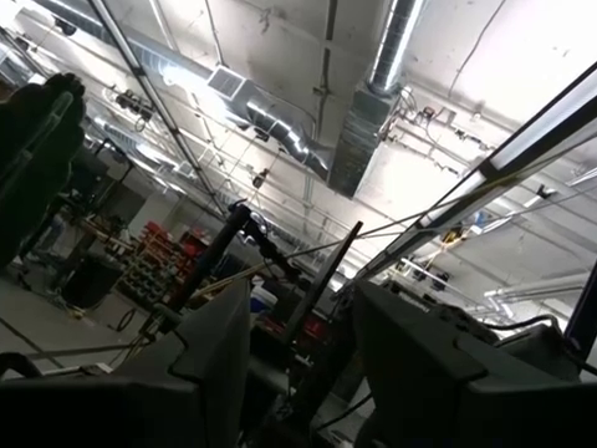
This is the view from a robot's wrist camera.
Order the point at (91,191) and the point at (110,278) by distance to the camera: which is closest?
The point at (110,278).
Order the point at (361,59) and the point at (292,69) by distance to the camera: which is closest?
The point at (361,59).
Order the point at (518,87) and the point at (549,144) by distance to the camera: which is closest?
The point at (549,144).
